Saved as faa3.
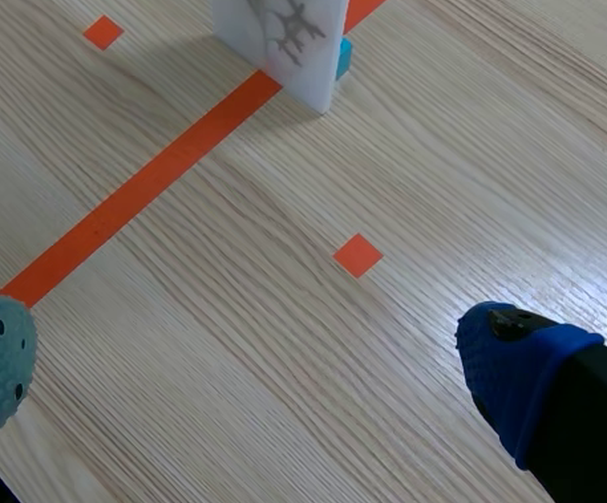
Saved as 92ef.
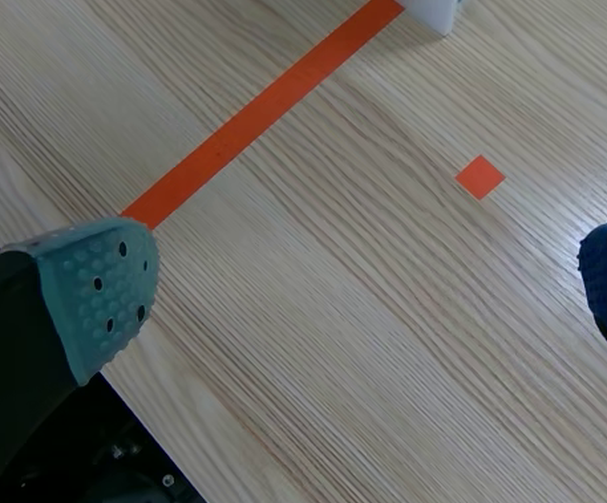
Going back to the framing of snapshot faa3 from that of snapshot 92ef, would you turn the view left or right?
Right
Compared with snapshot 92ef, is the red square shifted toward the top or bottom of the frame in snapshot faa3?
Bottom
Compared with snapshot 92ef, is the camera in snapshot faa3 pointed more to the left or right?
Right
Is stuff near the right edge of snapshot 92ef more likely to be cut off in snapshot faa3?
No
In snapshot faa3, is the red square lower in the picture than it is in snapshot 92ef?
Yes
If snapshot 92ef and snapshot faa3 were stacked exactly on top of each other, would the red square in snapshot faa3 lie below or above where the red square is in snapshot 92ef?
Below
